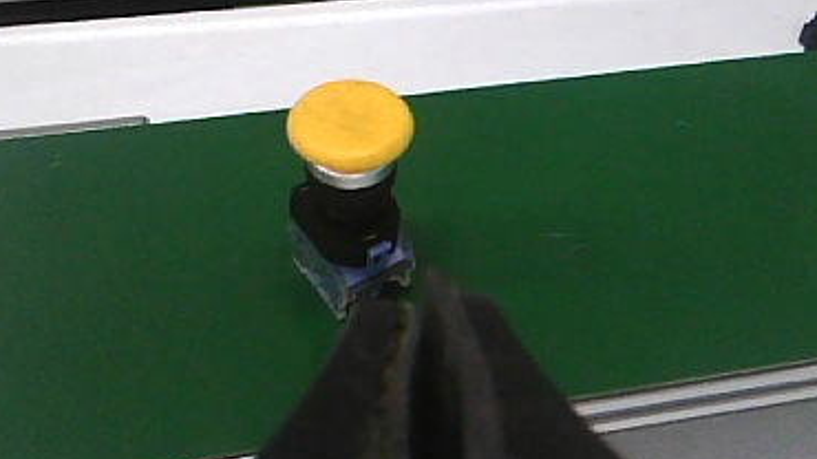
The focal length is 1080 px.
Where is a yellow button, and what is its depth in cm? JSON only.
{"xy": [349, 126], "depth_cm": 31.0}
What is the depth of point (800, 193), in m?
0.409
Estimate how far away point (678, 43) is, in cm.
58.1
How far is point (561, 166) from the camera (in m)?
0.415
